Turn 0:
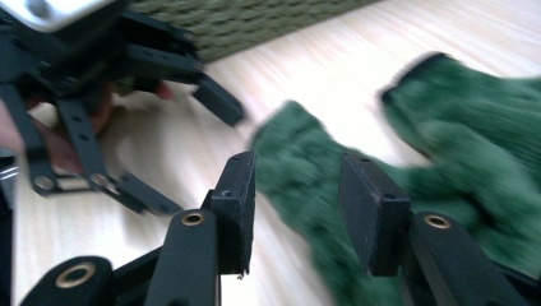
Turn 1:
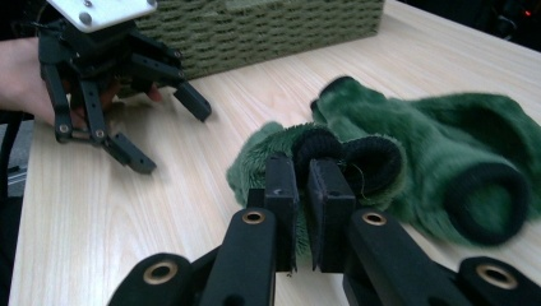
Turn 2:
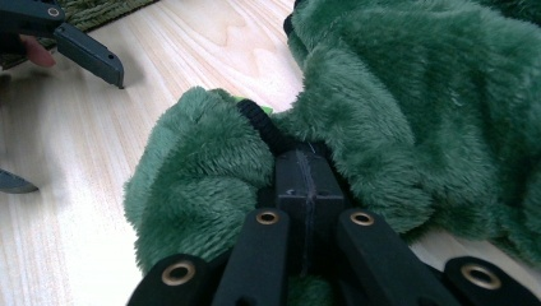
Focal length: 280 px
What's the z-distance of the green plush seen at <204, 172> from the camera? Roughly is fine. 3 inches
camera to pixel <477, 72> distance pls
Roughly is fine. 3 inches
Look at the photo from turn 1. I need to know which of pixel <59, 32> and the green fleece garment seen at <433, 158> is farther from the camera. pixel <59, 32>
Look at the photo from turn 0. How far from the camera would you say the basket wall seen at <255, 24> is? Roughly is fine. 10 inches
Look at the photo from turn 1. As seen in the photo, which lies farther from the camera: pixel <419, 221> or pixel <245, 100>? pixel <245, 100>
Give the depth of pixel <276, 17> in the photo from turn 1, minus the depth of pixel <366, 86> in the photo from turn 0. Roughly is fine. 4 inches
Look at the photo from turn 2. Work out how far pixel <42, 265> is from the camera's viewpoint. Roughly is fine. 5 inches
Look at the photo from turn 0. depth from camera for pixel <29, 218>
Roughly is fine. 7 inches
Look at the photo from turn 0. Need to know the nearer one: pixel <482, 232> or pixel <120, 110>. pixel <482, 232>
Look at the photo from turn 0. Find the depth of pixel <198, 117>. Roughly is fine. 9 inches
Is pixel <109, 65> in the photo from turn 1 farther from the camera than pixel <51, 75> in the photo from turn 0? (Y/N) Y
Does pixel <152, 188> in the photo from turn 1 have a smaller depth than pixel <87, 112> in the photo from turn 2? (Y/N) N
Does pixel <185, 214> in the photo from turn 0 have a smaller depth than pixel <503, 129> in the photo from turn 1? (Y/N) Y
